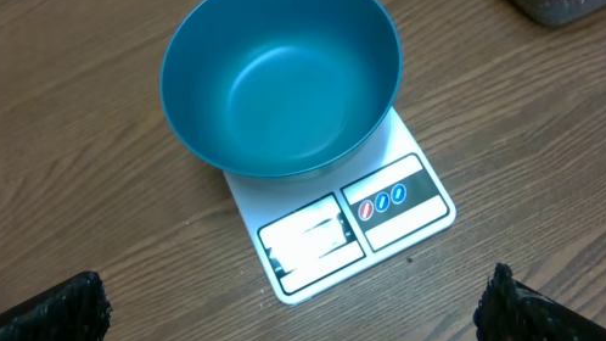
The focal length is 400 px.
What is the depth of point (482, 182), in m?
0.324
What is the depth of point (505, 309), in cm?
8.9
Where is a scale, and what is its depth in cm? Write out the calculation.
Pixel: (336, 217)
Edges: (253, 241), (430, 165)
Size in pixels = sqrt((430 - 253)^2 + (241 - 165)^2) = 193 px
True size ≈ 15.2 cm
Depth = focal length * true size / size in pixels = 400 * 15.2 / 193 = 31.5 cm
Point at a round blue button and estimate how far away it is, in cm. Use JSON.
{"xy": [398, 191], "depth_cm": 31.1}
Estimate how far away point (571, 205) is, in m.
0.308
